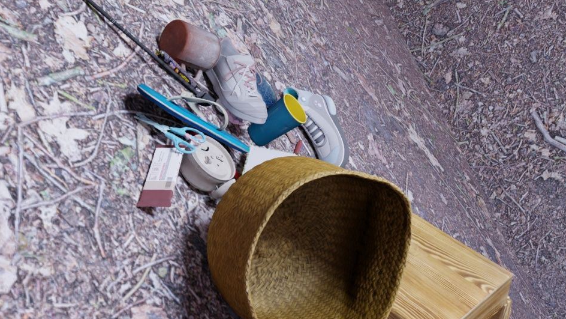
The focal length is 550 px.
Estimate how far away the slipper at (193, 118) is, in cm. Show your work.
Edge pixels: (137, 88), (248, 151)
Real span parallel to the image plane ≈ 24.6 cm
Span in the image = √((248 − 137)² + (151 − 88)²) = 128 px
Distance = focal length × real span / span in the image = 550 × 24.6 / 128 = 105.7 cm
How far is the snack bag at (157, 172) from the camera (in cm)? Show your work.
Edge pixels: (168, 146), (153, 207)
Real span parallel to the image plane ≈ 10.6 cm
Span in the image = √((168 − 153)² + (207 − 146)²) = 63 px
Distance = focal length × real span / span in the image = 550 × 10.6 / 63 = 92.5 cm
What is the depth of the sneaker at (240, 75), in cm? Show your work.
Edge pixels: (227, 37), (249, 122)
Real span parallel to the image plane ≈ 19.3 cm
Span in the image = √((249 − 227)² + (122 − 37)²) = 88 px
Distance = focal length × real span / span in the image = 550 × 19.3 / 88 = 120.6 cm
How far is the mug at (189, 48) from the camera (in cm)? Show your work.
Edge pixels: (161, 34), (219, 57)
Real span parallel to the image plane ≈ 13.5 cm
Span in the image = √((219 − 161)² + (57 − 34)²) = 62 px
Distance = focal length × real span / span in the image = 550 × 13.5 / 62 = 119.8 cm
